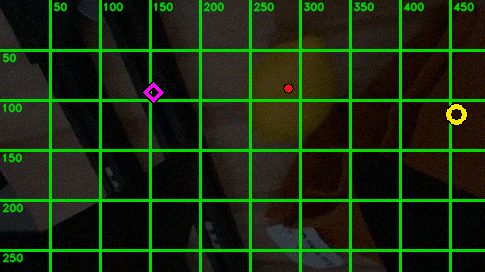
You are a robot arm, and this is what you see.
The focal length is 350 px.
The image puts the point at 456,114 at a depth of 16 centimeters.
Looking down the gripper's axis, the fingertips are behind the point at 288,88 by 4 centimeters.
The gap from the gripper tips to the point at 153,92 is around 10 centimeters.
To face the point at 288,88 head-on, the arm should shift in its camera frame up.
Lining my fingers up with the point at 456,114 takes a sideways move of 9 centimeters to the right.
